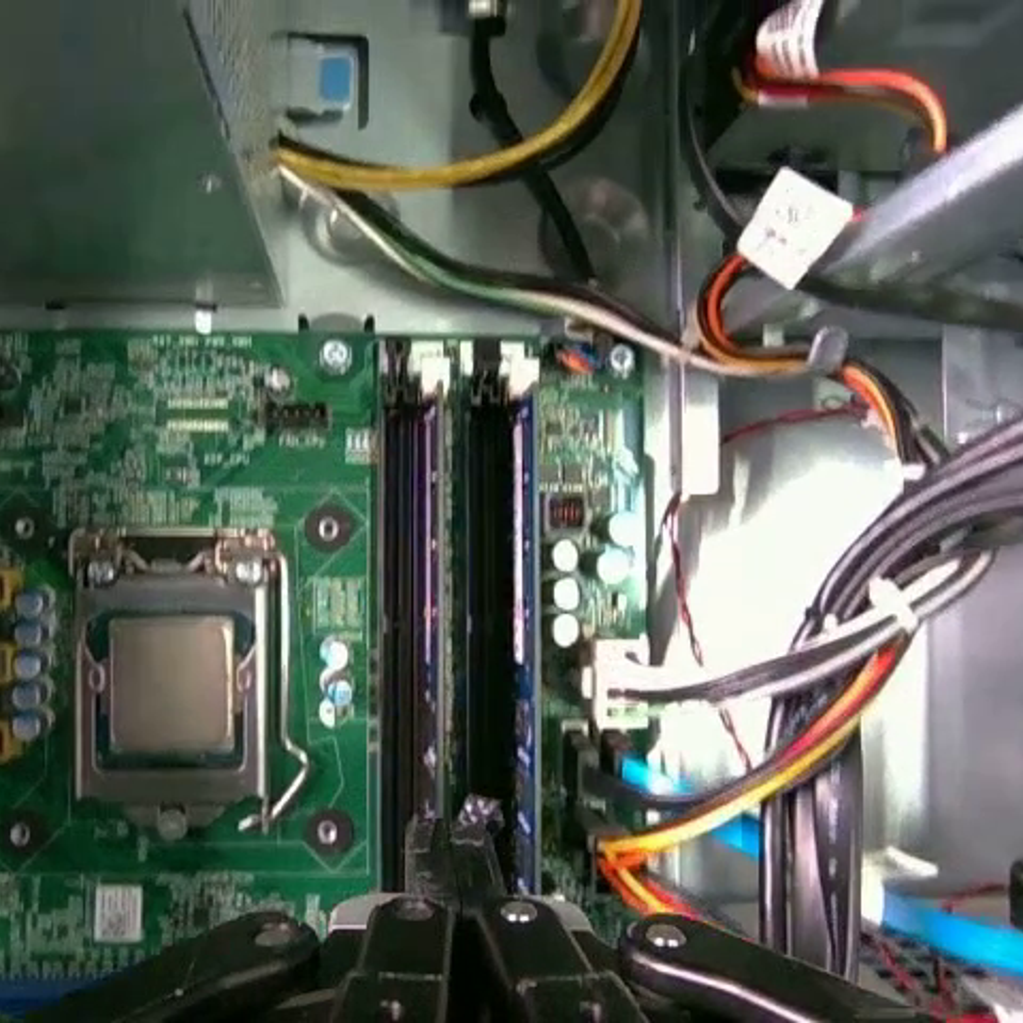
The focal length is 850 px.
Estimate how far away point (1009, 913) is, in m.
0.213
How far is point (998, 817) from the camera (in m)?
0.234
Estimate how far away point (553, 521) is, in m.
0.208
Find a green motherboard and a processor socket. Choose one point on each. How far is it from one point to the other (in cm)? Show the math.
Green motherboard: at (145, 408), depth ≈ 21.1 cm
Processor socket: at (171, 683), depth ≈ 20.3 cm
Gap across the image ≈ 6.8 cm
Depth gap = 21.1 − 20.3 = 0.8 cm
Straight-line distance = √(gap across the image² + depth gap²) = √(6.8² + 0.8²) = 6.8 cm
